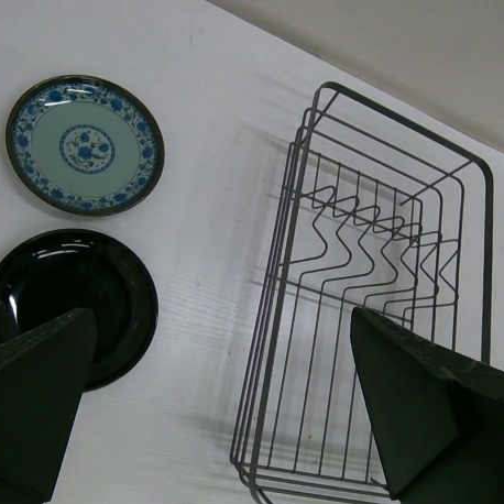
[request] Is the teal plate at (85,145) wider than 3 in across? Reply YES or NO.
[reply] YES
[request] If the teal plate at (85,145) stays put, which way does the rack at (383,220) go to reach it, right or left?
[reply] left
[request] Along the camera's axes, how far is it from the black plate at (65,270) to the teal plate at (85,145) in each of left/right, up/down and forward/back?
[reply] 0.3 in right, 5.0 in up, 1.3 in forward
